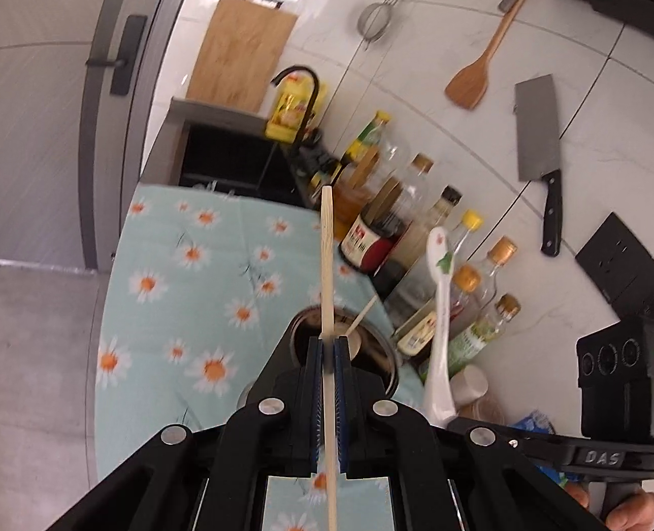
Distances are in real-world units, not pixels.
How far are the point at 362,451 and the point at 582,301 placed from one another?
0.42m

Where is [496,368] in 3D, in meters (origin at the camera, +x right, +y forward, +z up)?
(0.267, 0.424, -0.163)

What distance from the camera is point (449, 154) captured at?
547 mm

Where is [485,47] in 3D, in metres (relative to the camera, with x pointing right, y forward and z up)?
(0.312, 0.453, 0.433)

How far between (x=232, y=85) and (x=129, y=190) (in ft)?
1.84

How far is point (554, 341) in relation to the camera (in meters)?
0.35

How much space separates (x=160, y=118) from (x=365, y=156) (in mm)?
741

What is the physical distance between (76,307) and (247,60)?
4.065 feet

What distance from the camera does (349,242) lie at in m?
0.62

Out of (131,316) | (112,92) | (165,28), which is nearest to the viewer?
(131,316)

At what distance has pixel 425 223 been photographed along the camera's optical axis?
1.690 ft

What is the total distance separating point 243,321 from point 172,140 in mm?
573

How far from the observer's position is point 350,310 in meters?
0.54

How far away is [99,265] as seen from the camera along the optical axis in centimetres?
120.4

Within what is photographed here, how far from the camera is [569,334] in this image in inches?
12.89

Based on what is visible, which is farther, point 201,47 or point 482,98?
point 201,47

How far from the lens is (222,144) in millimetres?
920

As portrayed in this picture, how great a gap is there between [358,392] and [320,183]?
2.450 feet

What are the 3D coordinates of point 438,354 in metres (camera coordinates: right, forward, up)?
(0.060, 0.157, -0.048)

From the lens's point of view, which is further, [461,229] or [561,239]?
[461,229]

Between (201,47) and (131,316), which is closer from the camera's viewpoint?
(131,316)

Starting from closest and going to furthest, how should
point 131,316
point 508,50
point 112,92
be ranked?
1. point 131,316
2. point 508,50
3. point 112,92

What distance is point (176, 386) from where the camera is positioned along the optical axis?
316 millimetres
